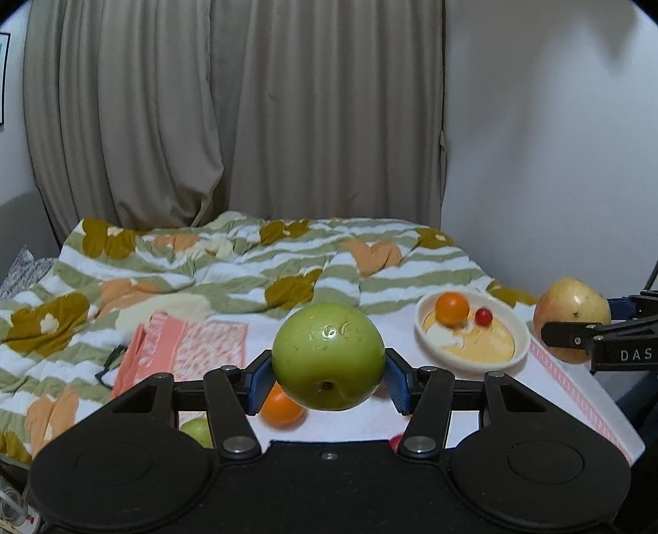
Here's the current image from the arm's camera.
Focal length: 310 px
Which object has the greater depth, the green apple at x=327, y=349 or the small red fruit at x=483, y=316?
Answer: small red fruit
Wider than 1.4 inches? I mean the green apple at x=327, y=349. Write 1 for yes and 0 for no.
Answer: 1
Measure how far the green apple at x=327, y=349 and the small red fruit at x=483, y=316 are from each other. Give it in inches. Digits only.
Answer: 17.2
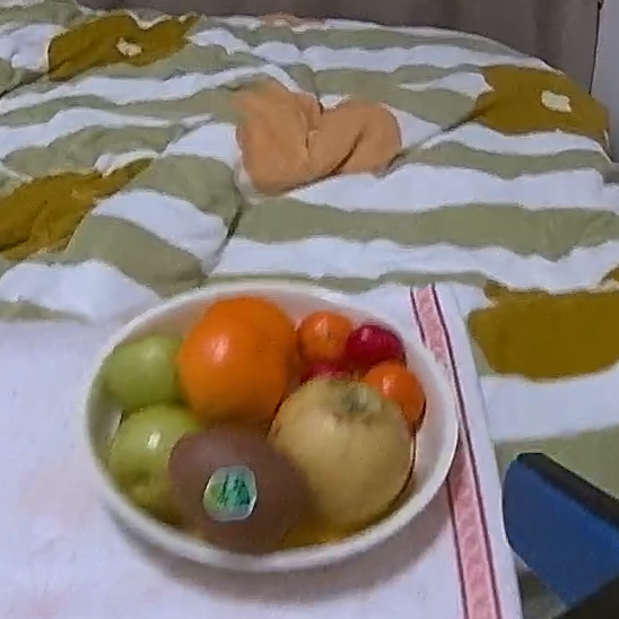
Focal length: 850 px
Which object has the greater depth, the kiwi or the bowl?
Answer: bowl
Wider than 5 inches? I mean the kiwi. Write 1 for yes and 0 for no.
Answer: 0
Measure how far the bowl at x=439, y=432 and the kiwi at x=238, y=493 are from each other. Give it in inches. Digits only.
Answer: 5.2
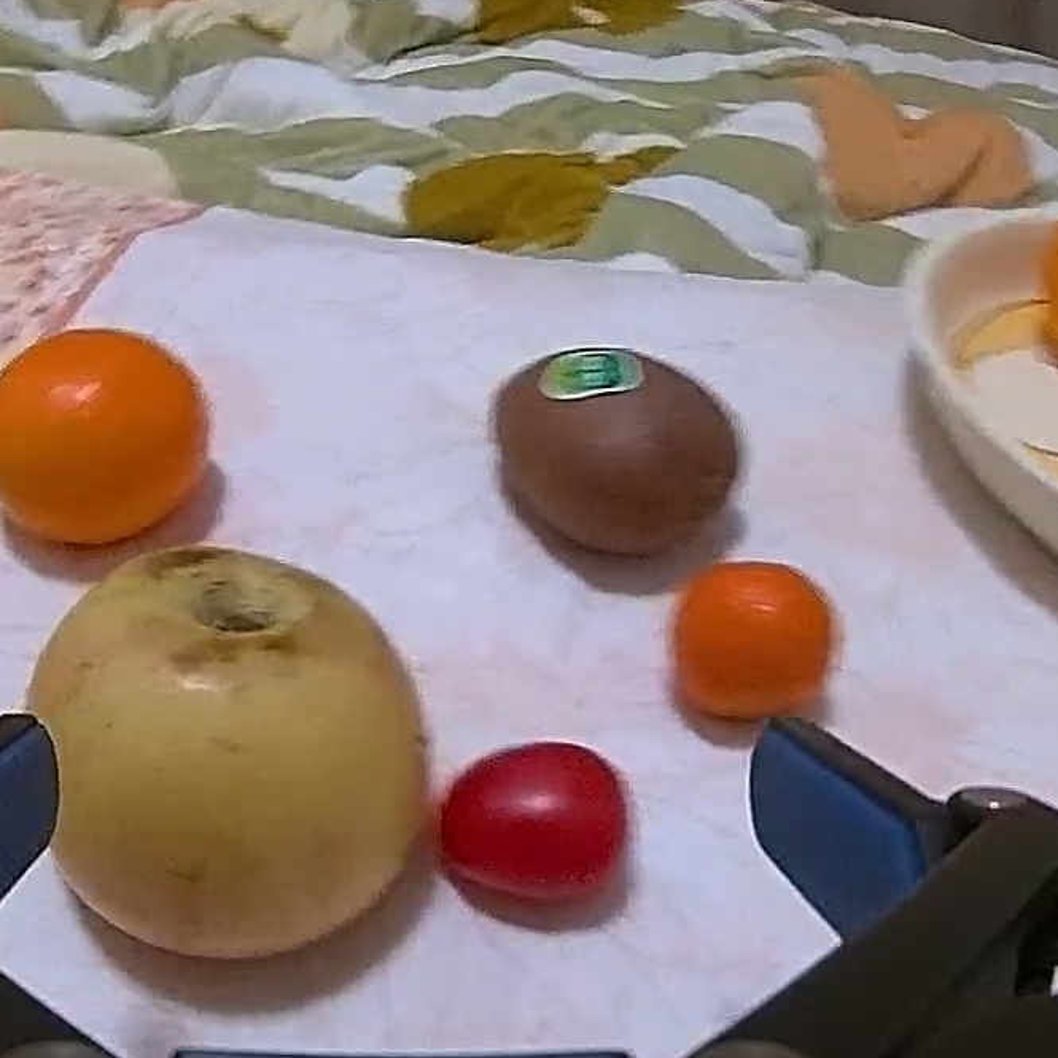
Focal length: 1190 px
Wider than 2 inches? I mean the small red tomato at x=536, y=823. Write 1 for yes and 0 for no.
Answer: 0
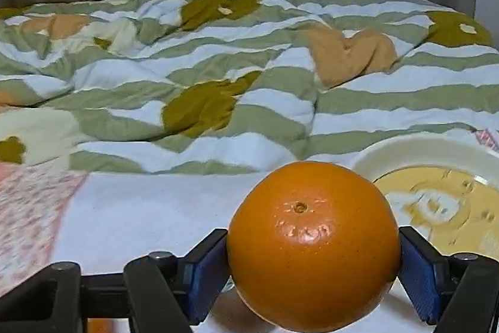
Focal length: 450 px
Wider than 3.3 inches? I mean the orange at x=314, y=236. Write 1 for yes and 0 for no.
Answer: 0
